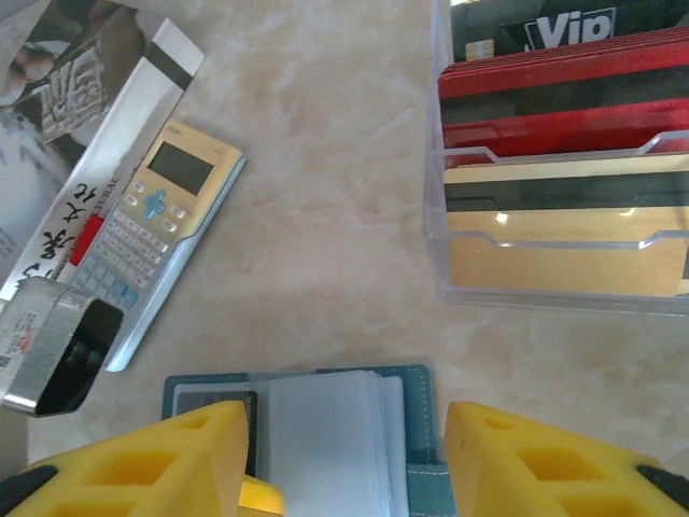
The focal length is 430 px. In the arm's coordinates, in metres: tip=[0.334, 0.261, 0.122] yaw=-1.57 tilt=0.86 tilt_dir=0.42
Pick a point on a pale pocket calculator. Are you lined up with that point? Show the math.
Pale pocket calculator: pixel (162, 232)
Spot straight below the gripper: (451, 411)
Offset right in the image: about -0.172 m
Offset up in the image: about 0.109 m
Image right, in the arm's axes = (cos(yaw), sin(yaw)) = (cos(-1.57), sin(-1.57)) = (0.001, -1.000)
Image up, in the arm's axes = (-sin(yaw), cos(yaw)) = (1.000, 0.001)
Move = offset right * image right + offset up * image up = -0.172 * (0.001, -1.000) + 0.109 * (1.000, 0.001) = (0.109, 0.172) m
Target = tip + move = (0.334, 0.261) + (0.109, 0.172) = (0.443, 0.433) m
Length of the move = sqrt(0.109^2 + 0.172^2) = 0.204 m
Lined up (within 0.02 m)? 0.204 >= 0.02, so no
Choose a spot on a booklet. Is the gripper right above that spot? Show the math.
Booklet: pixel (65, 86)
Spot straight below the gripper: (451, 411)
Offset right in the image: about -0.267 m
Offset up in the image: about 0.237 m
Image right, in the arm's axes = (cos(yaw), sin(yaw)) = (cos(-1.57), sin(-1.57)) = (0.001, -1.000)
Image up, in the arm's axes = (-sin(yaw), cos(yaw)) = (1.000, 0.001)
Move = offset right * image right + offset up * image up = -0.267 * (0.001, -1.000) + 0.237 * (1.000, 0.001) = (0.237, 0.267) m
Target = tip + move = (0.334, 0.261) + (0.237, 0.267) = (0.571, 0.528) m
Length of the move = sqrt(0.237^2 + 0.267^2) = 0.357 m
Lined up (within 0.02 m)? 0.357 >= 0.02, so no
